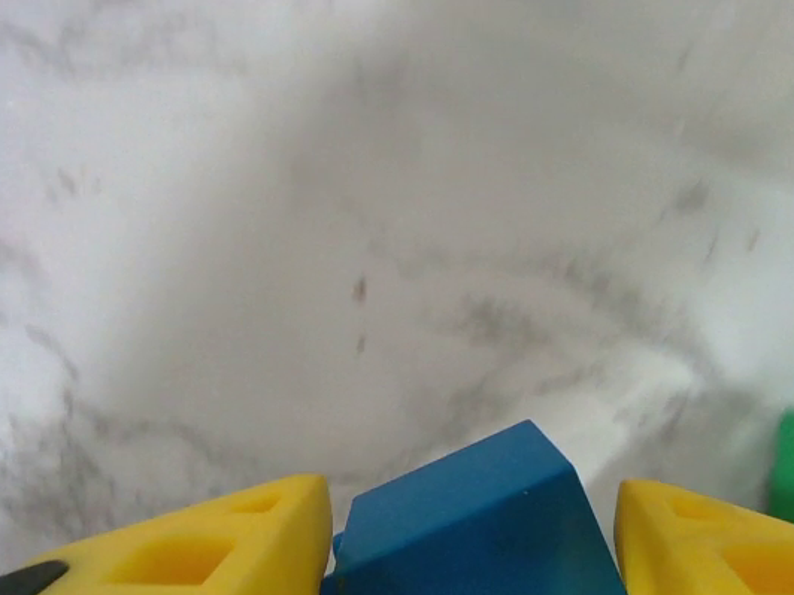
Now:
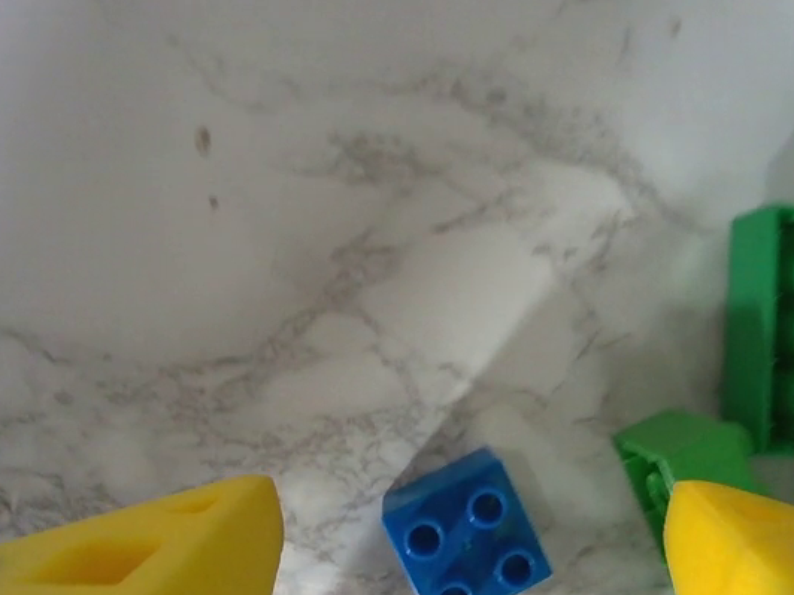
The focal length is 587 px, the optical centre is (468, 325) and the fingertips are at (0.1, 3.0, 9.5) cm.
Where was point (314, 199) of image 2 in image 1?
[442, 351]
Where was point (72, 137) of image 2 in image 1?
[255, 274]
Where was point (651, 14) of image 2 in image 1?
[734, 229]
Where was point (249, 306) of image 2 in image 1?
[377, 435]
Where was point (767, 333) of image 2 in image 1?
out of view
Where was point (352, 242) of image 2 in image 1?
[468, 392]
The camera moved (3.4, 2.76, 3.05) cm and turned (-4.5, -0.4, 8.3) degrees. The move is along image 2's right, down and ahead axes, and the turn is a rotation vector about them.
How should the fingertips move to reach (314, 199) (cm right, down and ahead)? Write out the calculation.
In image 1: (442, 351)
Lens distortion: small
Without the rotation = (442, 351) rotated by (4.5, 0.4, -8.3) degrees = (447, 308)
Disparity in x = 447 − 314 = 133 px
Pixels from centre = 447 − 468 = -21 px
Depth = (focal length × move right − pixels from centre × move ahead) / disparity = (587 × 3.4 − (-21) × 3.05) / 133 = (1995.8 − (-64.05)) / 133 = 2059.85 / 133 = 15.5 cm
Right of the camera = (x − centre x) × depth / focal length = (314 − 468) × 15.5 / 587 = -4.1 cm
Down from the camera = (y − centre y) × depth / focal length = (199 − 325) × 15.5 / 587 = -3.3 cm
Offset = (right, down, depth) − fingertips = (-4.1, -3.3, 15.5) − (0.1, 3.0, 9.5) = (-4.2, -6.3, 6.0) cm
Between the fingers? no
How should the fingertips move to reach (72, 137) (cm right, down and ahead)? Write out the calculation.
In image 1: (255, 274)
Lens distortion: small
Without the rotation = (255, 274) rotated by (4.5, 0.4, -8.3) degrees = (249, 259)
Disparity in x = 249 − 72 = 177 px
Pixels from centre = 249 − 468 = -219 px
Depth = (focal length × move right − pixels from centre × move ahead) / disparity = (587 × 3.4 − (-219) × 3.05) / 177 = (1995.8 − (-667.95)) / 177 = 2663.75 / 177 = 15.0 cm
Right of the camera = (x − centre x) × depth / focal length = (72 − 468) × 15.0 / 587 = -10.1 cm
Down from the camera = (y − centre y) × depth / focal length = (137 − 325) × 15.0 / 587 = -4.8 cm
Offset = (right, down, depth) − fingertips = (-10.1, -4.8, 15.0) − (0.1, 3.0, 9.5) = (-10.2, -7.8, 5.5) cm
Between the fingers? no
